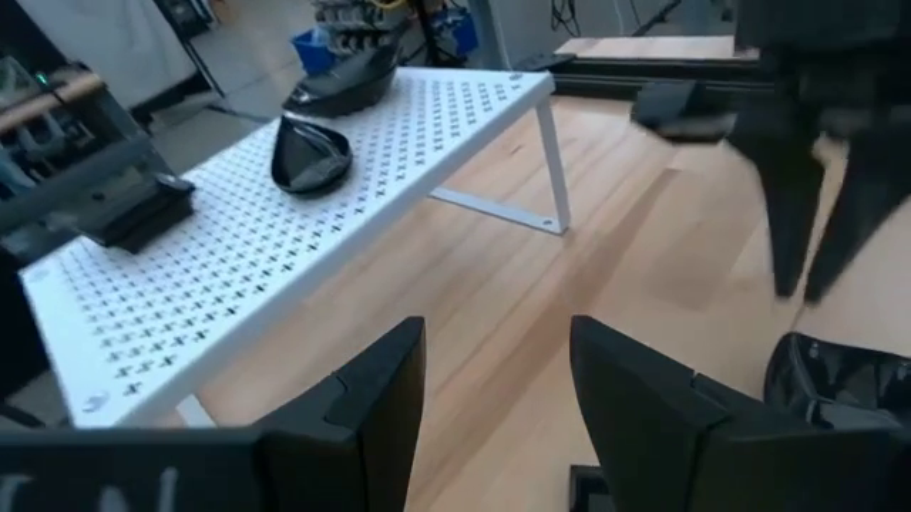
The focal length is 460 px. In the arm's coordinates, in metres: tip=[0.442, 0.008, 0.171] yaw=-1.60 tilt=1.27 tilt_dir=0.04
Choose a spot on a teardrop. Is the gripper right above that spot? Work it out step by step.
Teardrop: pixel (309, 150)
Going straight down, the gripper lands: below the picture
Gap right in the picture: about -0.113 m
Gap up in the picture: about 0.202 m
Picture right, in the arm's axes = (cos(yaw), sin(yaw)) = (cos(-1.60), sin(-1.60)) = (-0.029, -1.000)
Picture up, in the arm's axes = (-sin(yaw), cos(yaw)) = (1.000, -0.029)
Move = gap right * picture right + gap up * picture up = -0.113 * (-0.029, -1.000) + 0.202 * (1.000, -0.029) = (0.205, 0.107) m
Goal = tip + move = (0.442, 0.008) + (0.205, 0.107) = (0.647, 0.115) m
Distance to move = sqrt(0.205^2 + 0.107^2) = 0.231 m
Lined up (within 0.02 m)? 0.231 >= 0.02, so no
